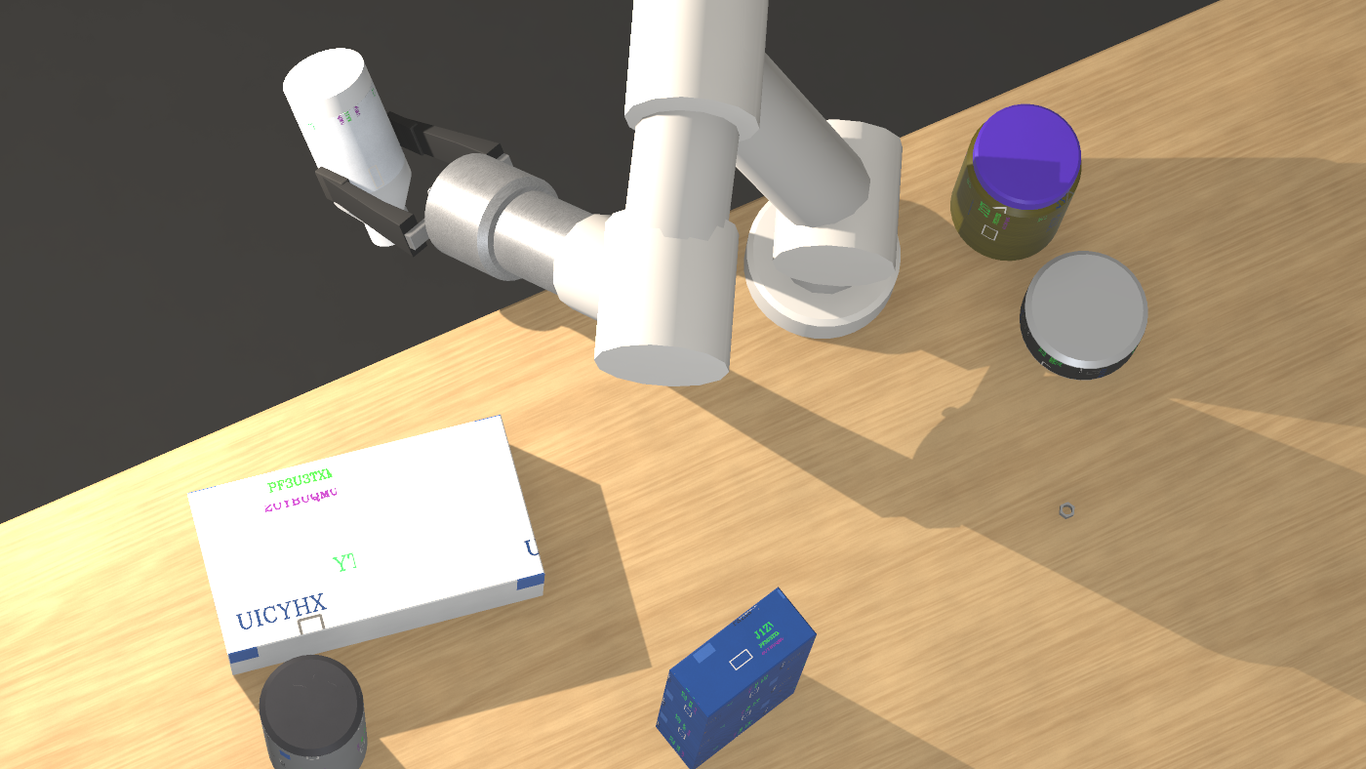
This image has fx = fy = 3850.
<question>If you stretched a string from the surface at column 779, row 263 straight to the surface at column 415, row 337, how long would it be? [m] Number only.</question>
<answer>0.80</answer>
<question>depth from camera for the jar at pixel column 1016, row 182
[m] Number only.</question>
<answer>2.57</answer>
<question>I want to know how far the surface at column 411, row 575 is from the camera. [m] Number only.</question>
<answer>2.52</answer>
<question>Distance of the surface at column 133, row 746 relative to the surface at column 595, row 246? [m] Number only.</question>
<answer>0.50</answer>
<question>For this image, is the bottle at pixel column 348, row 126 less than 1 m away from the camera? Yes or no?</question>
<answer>No</answer>
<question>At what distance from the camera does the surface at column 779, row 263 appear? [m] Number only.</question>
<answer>2.53</answer>
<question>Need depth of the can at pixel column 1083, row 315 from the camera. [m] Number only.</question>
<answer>2.63</answer>
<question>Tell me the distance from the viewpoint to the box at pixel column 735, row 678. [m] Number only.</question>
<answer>2.40</answer>
